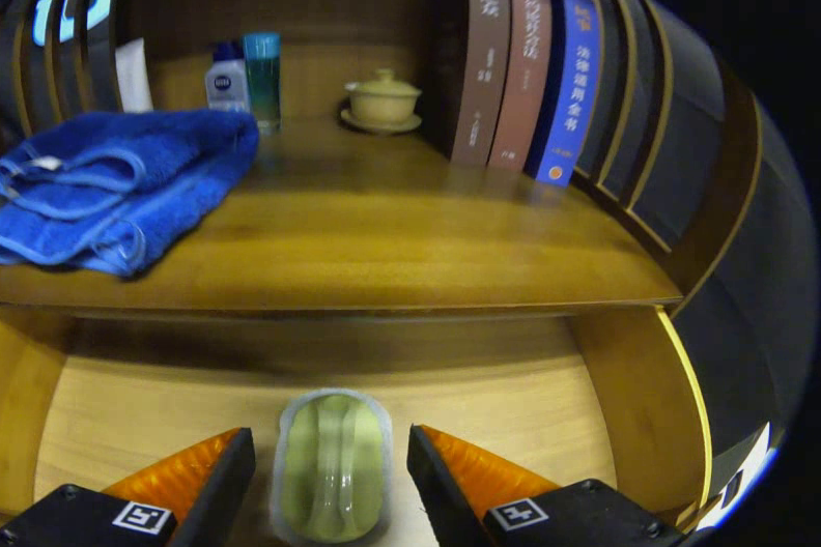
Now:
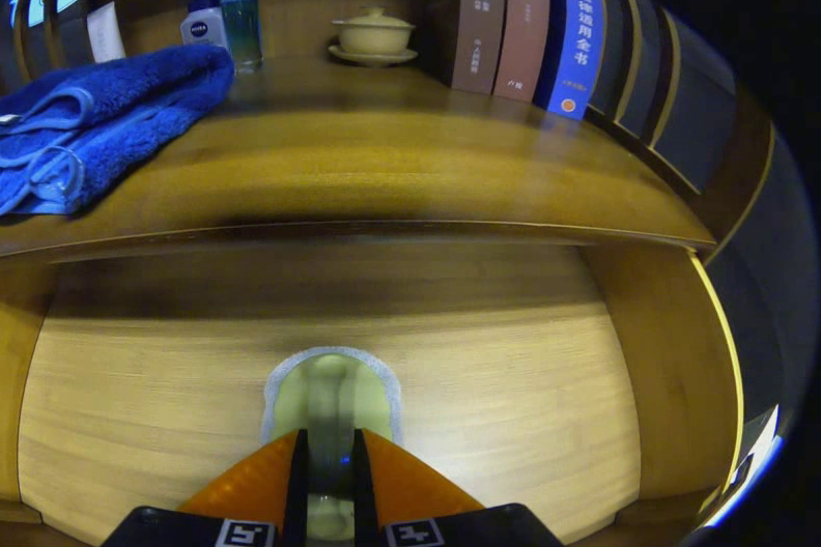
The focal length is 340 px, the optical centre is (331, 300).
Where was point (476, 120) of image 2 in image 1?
[469, 201]
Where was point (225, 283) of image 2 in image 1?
[245, 338]
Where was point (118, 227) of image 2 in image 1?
[173, 297]
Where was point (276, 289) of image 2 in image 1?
[291, 346]
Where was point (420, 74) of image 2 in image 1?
[423, 143]
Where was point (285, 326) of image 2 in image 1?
[299, 379]
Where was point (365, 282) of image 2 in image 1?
[369, 341]
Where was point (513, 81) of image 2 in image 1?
[507, 151]
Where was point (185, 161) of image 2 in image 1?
[225, 237]
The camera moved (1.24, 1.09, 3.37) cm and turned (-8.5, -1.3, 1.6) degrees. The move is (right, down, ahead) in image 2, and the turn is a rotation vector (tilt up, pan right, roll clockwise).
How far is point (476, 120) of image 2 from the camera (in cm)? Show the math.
In image 1: (469, 201)
Lens distortion: too large to triangulate
Depth by eye: about 15.7 cm
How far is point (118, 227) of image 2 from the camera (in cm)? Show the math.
In image 1: (173, 297)
Lens distortion: too large to triangulate
Depth by eye: about 11.0 cm
